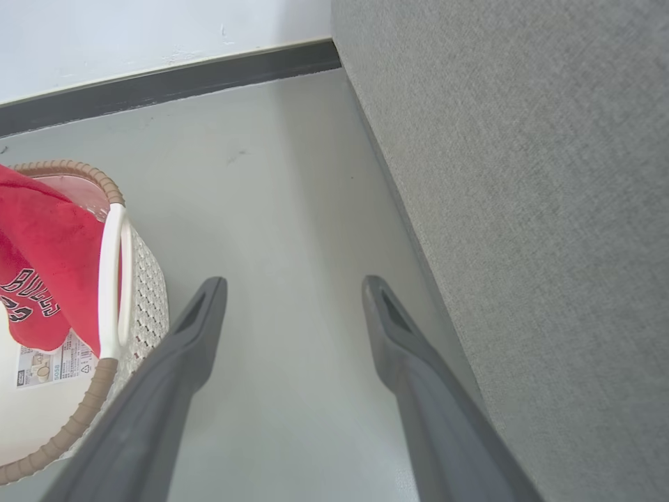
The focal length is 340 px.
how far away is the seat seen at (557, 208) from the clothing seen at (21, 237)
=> 30.3 cm
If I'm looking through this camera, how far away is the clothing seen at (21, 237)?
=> 21.2 cm
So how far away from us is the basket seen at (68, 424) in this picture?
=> 17.4 cm
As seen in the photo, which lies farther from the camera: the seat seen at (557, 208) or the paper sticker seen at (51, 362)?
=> the paper sticker
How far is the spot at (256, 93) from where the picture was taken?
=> 51.6 cm
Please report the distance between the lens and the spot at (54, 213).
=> 22.4 cm
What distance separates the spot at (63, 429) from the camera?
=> 17.3 cm
